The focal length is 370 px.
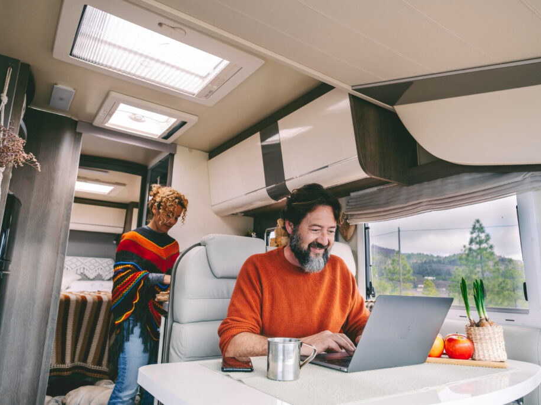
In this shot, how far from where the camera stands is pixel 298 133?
2.62 m

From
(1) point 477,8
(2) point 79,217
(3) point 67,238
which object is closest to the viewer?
(1) point 477,8

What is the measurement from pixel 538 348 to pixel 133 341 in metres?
2.15

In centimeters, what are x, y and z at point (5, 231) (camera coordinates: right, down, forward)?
(-170, 19, 245)

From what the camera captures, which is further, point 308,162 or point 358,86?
point 308,162

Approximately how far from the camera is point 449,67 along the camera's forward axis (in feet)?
5.51

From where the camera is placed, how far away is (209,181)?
3822 mm

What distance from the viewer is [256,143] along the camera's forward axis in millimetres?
3051

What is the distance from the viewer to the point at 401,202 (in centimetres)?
249

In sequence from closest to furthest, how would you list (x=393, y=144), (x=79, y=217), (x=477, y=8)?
(x=477, y=8) < (x=393, y=144) < (x=79, y=217)

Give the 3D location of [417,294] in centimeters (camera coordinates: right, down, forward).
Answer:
(101, 63, 250)

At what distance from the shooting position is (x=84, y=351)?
3320 mm

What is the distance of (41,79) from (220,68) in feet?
4.27

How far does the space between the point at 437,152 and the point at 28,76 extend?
2.60 metres

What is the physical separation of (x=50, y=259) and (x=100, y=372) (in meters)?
1.10

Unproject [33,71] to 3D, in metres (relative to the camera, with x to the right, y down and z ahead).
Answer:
(-1.56, -0.86, 2.50)

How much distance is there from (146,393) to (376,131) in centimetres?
227

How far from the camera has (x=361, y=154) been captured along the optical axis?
86.0 inches

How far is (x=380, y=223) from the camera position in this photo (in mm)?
2844

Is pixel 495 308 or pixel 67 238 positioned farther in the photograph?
pixel 67 238

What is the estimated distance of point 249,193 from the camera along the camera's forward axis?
10.5ft

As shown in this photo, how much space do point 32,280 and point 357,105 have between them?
2708 mm
